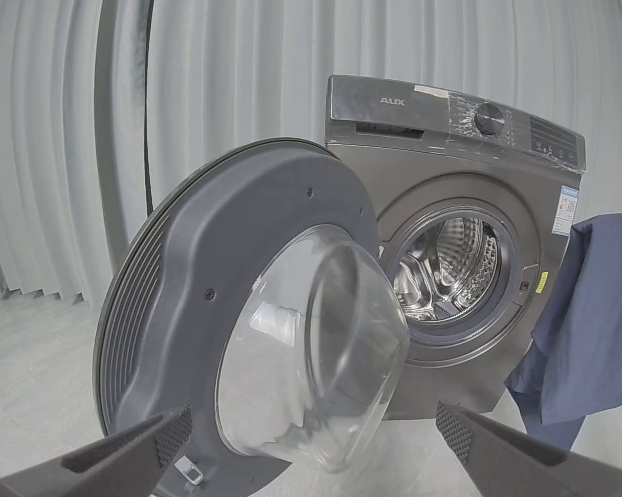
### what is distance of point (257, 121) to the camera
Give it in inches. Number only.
36.8

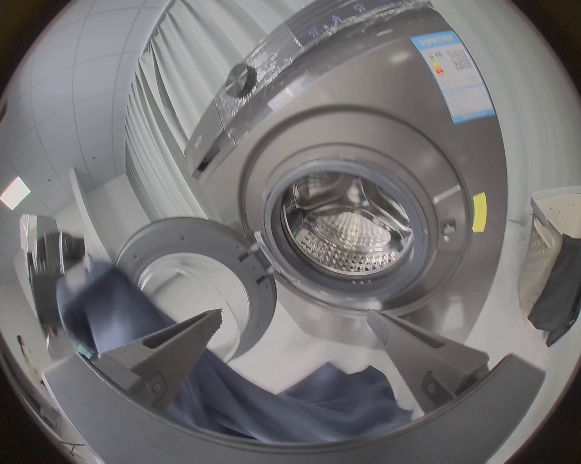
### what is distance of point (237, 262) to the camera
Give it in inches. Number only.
14.2

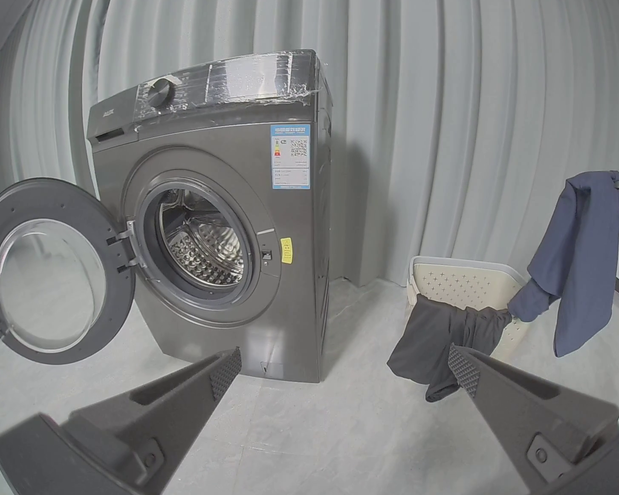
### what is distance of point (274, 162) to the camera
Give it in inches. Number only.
14.4

